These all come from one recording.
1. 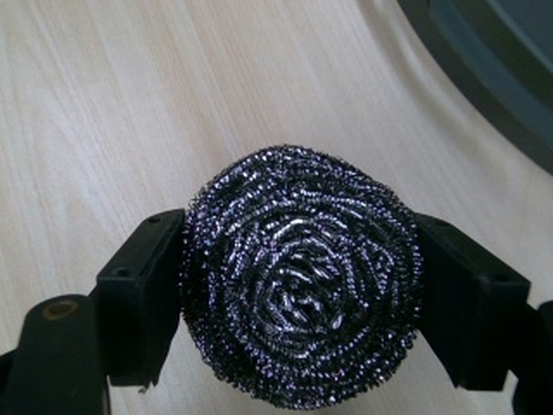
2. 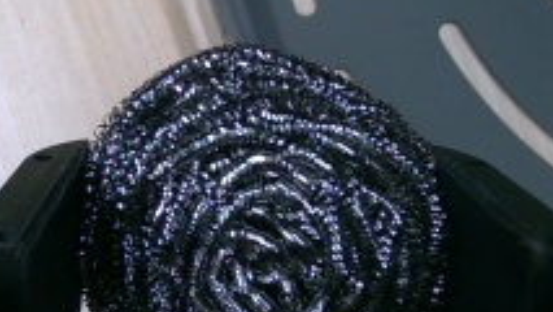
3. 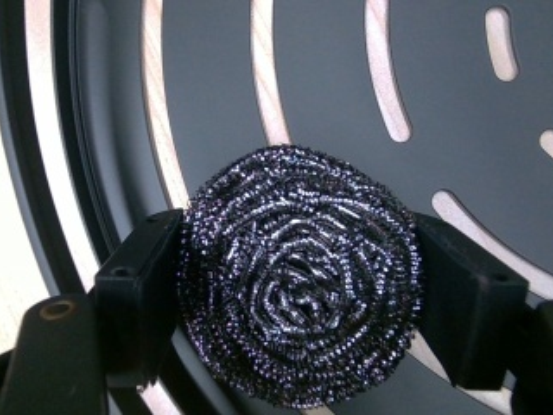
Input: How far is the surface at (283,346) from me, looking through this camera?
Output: 6.8cm
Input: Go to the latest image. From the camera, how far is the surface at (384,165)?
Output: 13.2cm
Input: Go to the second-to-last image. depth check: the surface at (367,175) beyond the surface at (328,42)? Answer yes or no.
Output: No
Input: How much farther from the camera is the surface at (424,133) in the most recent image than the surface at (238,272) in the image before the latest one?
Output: 6.5cm
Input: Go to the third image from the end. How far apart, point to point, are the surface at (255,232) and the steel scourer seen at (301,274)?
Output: 1.1cm
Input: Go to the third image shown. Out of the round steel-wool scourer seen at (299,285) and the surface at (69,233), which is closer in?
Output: The round steel-wool scourer seen at (299,285)
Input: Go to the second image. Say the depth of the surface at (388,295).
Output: 7.1cm
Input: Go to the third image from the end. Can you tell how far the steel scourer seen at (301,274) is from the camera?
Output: 6.7cm
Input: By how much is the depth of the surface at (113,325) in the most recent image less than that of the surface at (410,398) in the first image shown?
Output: 8.8cm
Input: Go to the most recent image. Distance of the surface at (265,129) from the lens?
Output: 13.3cm
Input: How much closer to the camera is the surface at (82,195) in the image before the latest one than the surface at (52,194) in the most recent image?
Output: 5.4cm
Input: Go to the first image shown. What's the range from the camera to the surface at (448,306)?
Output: 7.4cm
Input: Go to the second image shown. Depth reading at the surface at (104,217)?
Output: 7.1cm
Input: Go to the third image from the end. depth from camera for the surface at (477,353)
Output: 6.8cm
